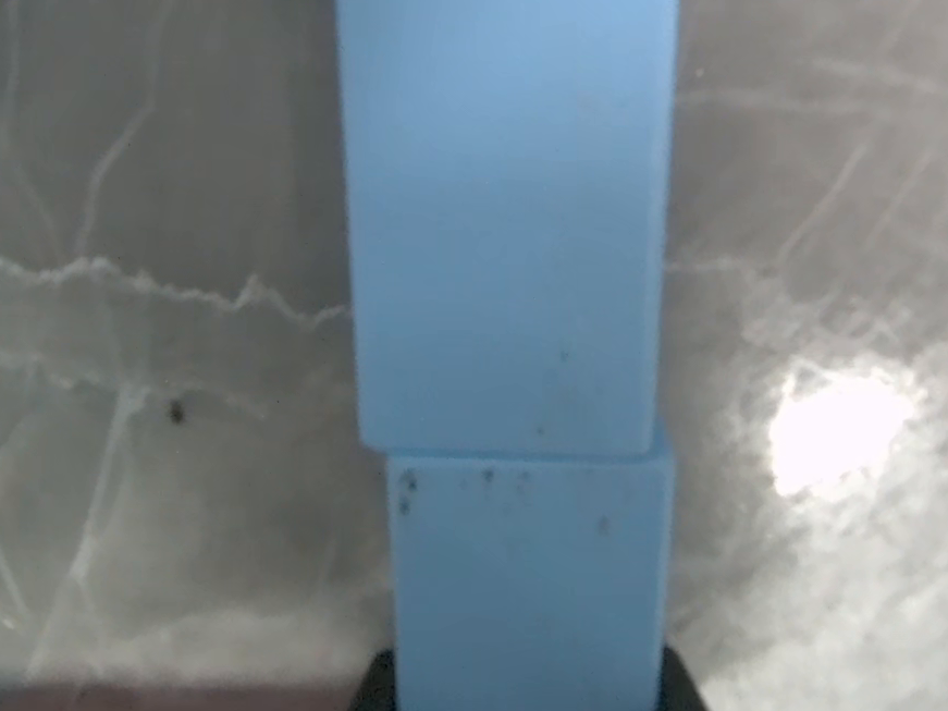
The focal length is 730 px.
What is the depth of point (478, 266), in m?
0.07
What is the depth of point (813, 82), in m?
0.07
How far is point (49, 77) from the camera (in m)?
0.08
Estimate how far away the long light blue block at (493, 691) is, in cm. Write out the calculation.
Physical span ≈ 2.8 cm
Endpoints: (399, 696), (658, 683)
Span in the image = √((658 − 399)² + (696 − 683)²) = 259 px
Distance = focal length × physical span ÷ span in the image = 730 × 2.8 ÷ 259 = 7.9 cm
